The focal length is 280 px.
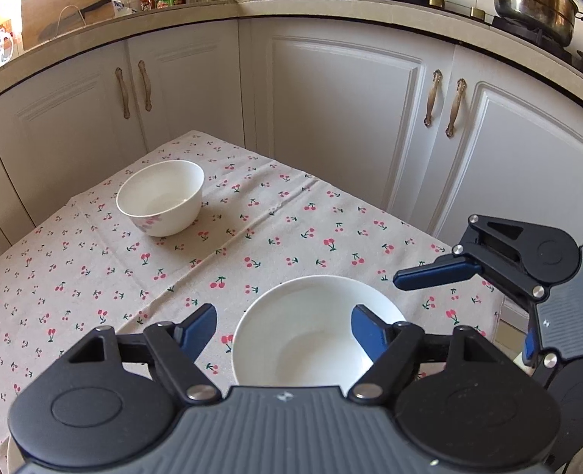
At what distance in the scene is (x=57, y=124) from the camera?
0.435m

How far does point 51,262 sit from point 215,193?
257mm

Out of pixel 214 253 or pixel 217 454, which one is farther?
pixel 214 253

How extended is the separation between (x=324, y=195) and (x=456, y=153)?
40.9cm

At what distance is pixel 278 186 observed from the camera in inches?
15.24

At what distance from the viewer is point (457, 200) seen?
61.8cm

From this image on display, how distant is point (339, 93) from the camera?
2.189 ft

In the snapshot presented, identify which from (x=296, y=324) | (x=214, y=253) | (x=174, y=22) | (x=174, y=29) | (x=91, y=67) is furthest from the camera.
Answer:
(x=174, y=29)

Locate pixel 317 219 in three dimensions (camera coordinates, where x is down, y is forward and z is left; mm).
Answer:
(-21, 339, -31)

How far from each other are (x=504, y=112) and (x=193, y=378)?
26.01 inches

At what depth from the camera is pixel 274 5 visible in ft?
1.787

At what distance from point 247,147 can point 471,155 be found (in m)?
0.761

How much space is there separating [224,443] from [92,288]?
12.02 inches

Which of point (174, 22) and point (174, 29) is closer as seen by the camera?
point (174, 22)

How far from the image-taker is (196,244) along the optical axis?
310 mm

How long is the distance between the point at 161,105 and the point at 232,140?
0.332 m

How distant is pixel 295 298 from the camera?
7.03 inches

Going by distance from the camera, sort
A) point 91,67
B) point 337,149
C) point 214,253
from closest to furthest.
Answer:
point 214,253
point 91,67
point 337,149

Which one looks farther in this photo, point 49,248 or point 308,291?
point 49,248

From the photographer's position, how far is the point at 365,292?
17.6 cm

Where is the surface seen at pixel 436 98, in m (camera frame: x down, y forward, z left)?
(-0.310, 0.516, -0.324)

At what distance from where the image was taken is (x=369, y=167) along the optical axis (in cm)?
75.3

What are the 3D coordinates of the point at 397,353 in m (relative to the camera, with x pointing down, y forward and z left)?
(0.037, 0.080, -0.034)
